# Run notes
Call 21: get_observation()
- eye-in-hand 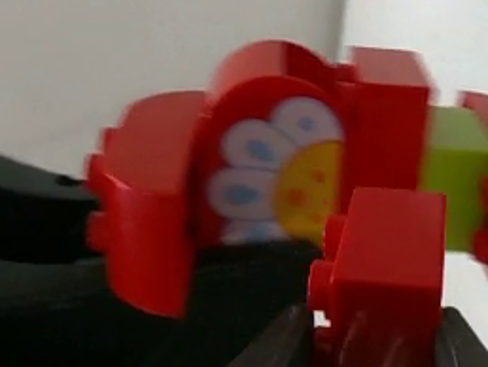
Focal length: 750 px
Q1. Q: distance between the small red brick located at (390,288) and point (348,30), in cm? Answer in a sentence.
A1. The Euclidean distance from the small red brick located at (390,288) to point (348,30) measures 58.9 cm.

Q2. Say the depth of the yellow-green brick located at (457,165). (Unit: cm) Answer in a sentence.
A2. Measured from the camera, the yellow-green brick located at (457,165) is 18.6 cm away.

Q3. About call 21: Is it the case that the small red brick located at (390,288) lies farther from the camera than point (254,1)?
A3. no

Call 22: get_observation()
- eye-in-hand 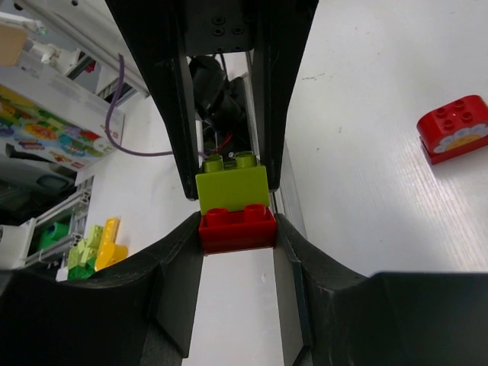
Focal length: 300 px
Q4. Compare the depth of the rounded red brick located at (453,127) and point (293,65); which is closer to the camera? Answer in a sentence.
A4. Between the rounded red brick located at (453,127) and point (293,65), the one closer to the camera is point (293,65).

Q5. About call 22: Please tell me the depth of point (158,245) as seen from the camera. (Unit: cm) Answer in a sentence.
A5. The distance between the lens and point (158,245) is 9.8 cm.

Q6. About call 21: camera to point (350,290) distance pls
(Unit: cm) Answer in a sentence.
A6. The z-distance from the camera to point (350,290) is 12.5 cm.

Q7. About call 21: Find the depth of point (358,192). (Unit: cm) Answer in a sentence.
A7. In camera coordinates, point (358,192) has a depth of 14.6 cm.

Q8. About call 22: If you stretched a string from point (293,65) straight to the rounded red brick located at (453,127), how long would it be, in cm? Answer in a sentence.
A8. The distance of point (293,65) from the rounded red brick located at (453,127) is about 24.7 cm.

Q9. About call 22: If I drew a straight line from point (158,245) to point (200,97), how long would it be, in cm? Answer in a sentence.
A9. Point (158,245) and point (200,97) are 37.6 cm apart.

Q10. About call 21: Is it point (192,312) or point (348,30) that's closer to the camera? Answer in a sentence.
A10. Of point (348,30) and point (192,312), the one nearer the lens is point (192,312).

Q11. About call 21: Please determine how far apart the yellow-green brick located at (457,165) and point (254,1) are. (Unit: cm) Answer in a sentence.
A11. As the crow flies, the yellow-green brick located at (457,165) to point (254,1) is 53.0 cm.

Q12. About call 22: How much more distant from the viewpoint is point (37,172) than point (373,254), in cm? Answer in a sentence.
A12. The front-to-back separation from point (373,254) back to point (37,172) is 227.0 cm.

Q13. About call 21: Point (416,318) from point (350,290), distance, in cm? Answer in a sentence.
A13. The estimated distance from point (350,290) to point (416,318) is 1.2 cm.

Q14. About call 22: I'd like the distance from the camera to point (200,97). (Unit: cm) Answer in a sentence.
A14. Point (200,97) sits 44.2 cm from the camera.

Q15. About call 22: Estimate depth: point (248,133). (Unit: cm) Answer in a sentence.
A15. The depth of point (248,133) is 51.9 cm.

